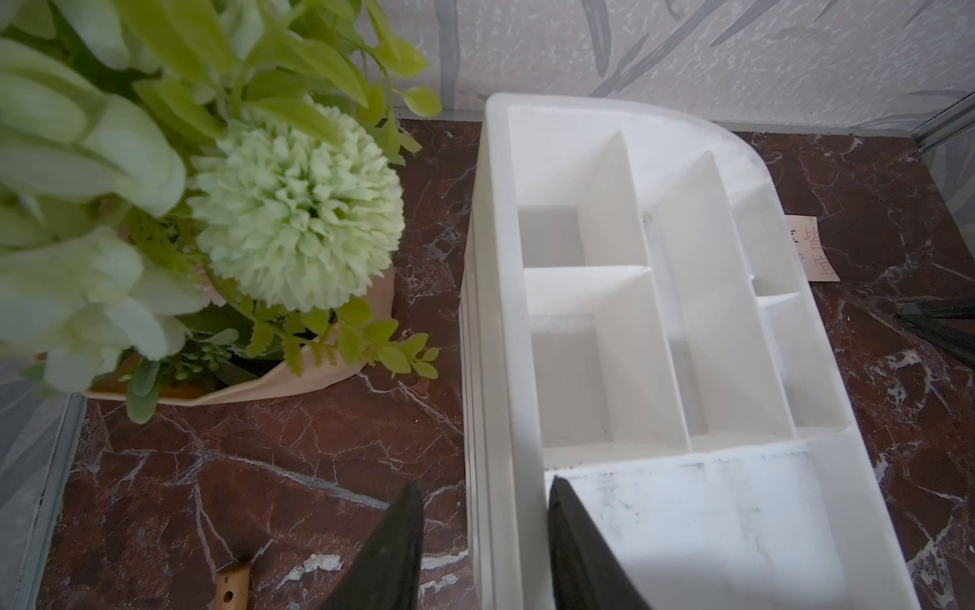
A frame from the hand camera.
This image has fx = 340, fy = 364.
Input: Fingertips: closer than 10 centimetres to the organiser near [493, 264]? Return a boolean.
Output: true
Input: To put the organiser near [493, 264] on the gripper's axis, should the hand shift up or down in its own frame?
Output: up
